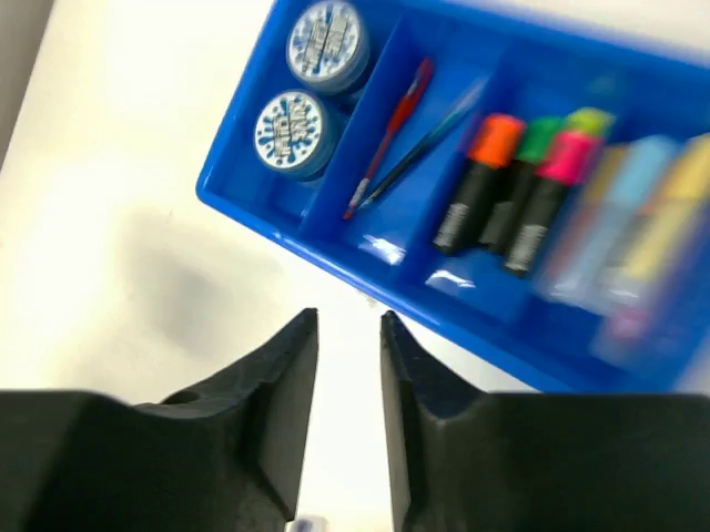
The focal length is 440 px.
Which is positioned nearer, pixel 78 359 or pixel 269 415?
pixel 269 415

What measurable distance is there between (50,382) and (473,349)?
1.694 ft

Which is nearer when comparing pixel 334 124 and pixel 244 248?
pixel 334 124

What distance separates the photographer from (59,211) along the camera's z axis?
52.6cm

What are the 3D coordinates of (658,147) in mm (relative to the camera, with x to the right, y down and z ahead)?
(185, -72, 271)

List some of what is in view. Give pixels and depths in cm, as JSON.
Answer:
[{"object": "thin blue pen", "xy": [427, 143], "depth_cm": 35.4}, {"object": "green marker", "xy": [527, 166], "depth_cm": 31.0}, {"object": "blue tray", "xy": [334, 258], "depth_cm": 30.1}, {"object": "red pen", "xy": [391, 133], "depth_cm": 36.6}, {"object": "white table", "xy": [123, 278], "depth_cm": 48.1}, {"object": "orange marker", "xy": [479, 178], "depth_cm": 31.2}]

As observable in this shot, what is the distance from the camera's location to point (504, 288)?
0.331 meters

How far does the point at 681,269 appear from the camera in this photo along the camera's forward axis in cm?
26.9

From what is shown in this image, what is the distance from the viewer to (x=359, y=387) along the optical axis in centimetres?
37.3

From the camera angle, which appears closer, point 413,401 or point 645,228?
point 413,401

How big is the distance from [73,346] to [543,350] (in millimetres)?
508

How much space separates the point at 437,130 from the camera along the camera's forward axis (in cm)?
35.2

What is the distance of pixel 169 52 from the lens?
47.6 centimetres

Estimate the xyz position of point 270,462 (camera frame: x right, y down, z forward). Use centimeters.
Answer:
(-1.7, 3.6, 7.8)

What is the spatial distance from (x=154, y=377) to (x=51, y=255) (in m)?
0.219

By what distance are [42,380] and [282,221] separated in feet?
1.313

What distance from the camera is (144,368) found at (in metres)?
0.462

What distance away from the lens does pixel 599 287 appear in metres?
0.289
